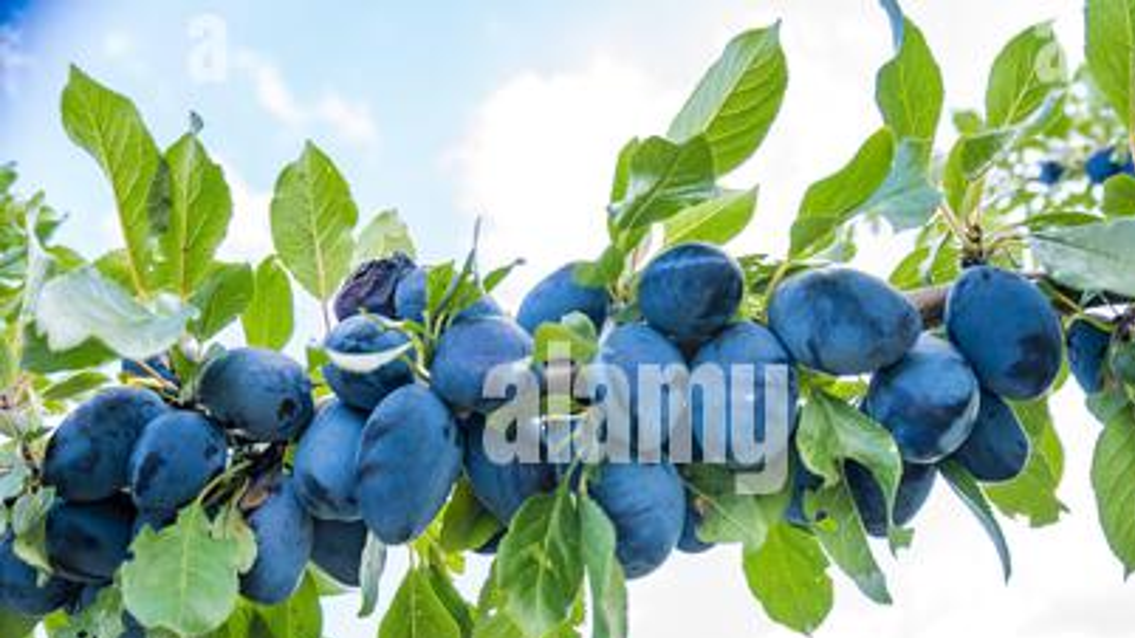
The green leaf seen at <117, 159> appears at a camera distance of 20.4 inches.
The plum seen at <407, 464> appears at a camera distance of 18.0 inches.
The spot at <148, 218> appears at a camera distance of 20.6 inches.
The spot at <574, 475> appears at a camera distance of 18.7 inches.
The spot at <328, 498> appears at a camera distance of 18.6 inches.
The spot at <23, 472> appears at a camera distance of 19.6 inches.
